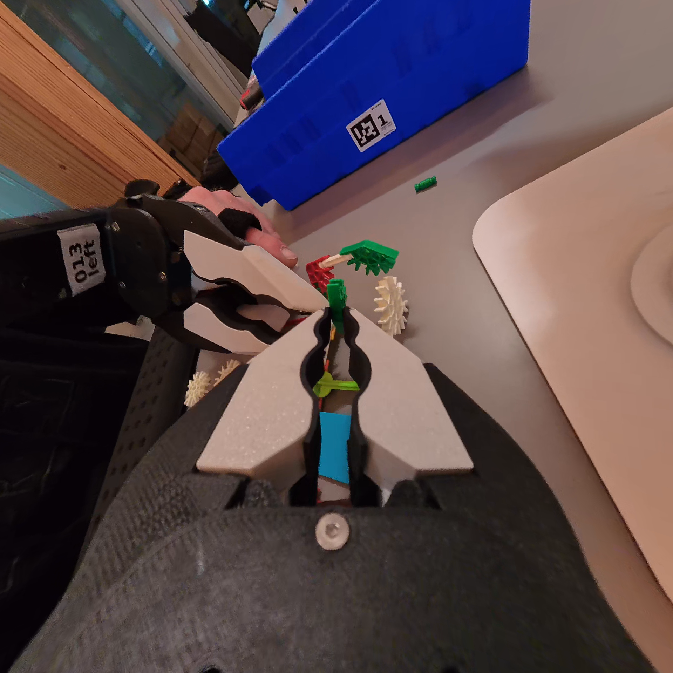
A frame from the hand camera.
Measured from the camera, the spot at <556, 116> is 8 inches away.
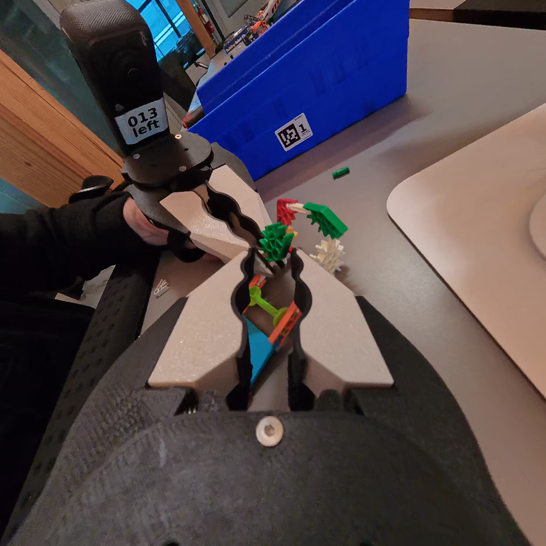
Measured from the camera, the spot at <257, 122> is 11 inches away.
